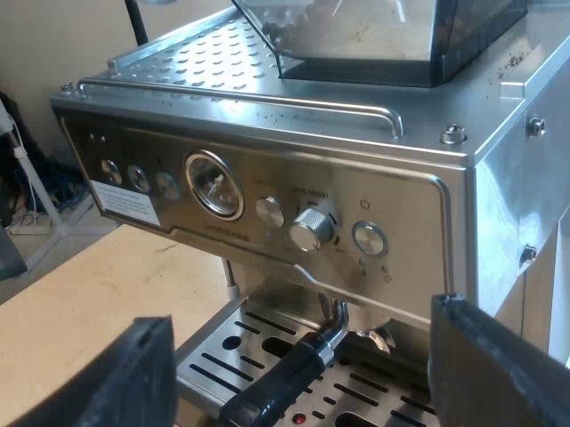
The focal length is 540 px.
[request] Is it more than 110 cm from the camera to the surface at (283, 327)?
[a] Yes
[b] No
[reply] [b]
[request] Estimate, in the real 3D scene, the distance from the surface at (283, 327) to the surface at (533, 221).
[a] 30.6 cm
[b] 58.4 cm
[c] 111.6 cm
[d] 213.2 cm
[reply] [a]
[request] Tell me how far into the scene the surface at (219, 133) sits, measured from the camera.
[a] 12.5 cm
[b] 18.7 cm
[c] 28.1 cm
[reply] [c]
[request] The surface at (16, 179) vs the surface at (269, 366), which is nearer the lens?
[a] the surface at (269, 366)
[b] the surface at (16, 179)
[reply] [a]
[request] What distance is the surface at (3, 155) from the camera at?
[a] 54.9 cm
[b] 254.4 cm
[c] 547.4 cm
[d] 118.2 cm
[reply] [b]
